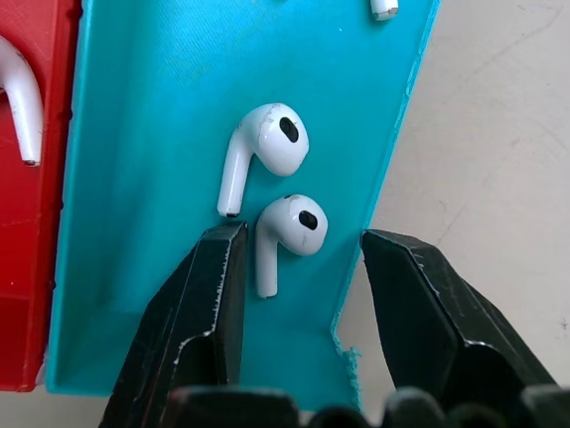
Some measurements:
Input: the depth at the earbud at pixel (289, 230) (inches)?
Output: 3.8 inches
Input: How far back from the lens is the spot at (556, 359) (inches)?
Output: 5.7 inches
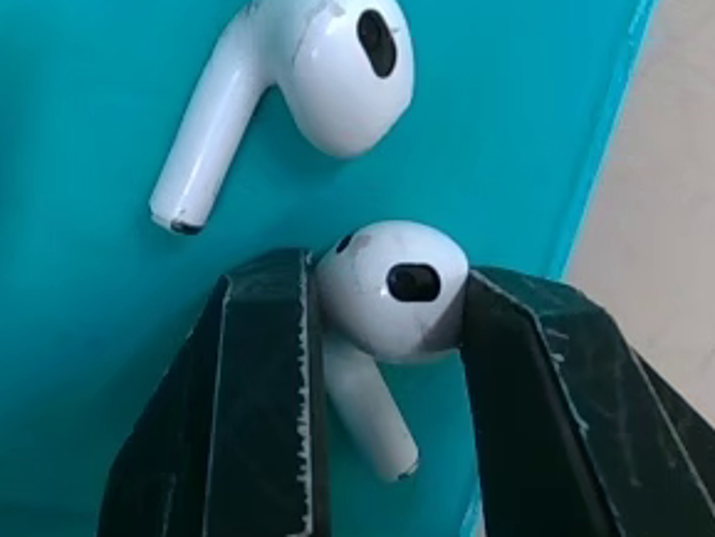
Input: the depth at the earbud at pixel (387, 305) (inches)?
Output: 3.7 inches
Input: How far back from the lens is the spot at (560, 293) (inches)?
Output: 3.5 inches
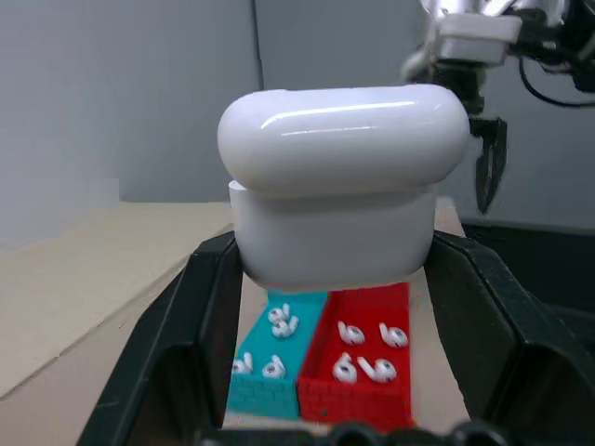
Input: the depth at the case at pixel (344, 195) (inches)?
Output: 3.1 inches
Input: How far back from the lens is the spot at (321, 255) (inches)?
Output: 3.4 inches
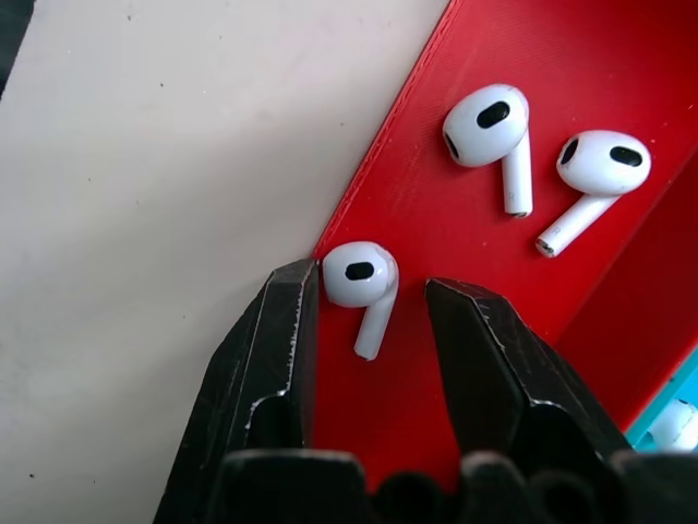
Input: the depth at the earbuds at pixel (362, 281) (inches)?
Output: 3.7 inches
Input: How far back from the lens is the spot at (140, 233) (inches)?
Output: 4.1 inches
